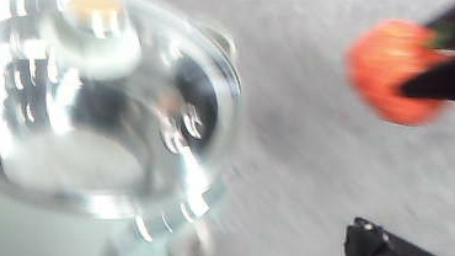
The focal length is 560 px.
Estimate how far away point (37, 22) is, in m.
0.461
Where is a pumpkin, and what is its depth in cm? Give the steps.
Pixel: (386, 70)
Opposite edges: (369, 104), (429, 44)
Size in pixels = sqrt((429 - 369)^2 + (104 - 44)^2) = 85 px
Real size ≈ 6.1 cm
Distance from the camera = focal length * real size / size in pixels = 560 * 6.1 / 85 = 40.2 cm
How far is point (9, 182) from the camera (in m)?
0.333
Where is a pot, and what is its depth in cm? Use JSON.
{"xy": [55, 201], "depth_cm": 32.7}
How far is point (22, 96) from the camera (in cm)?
49.6
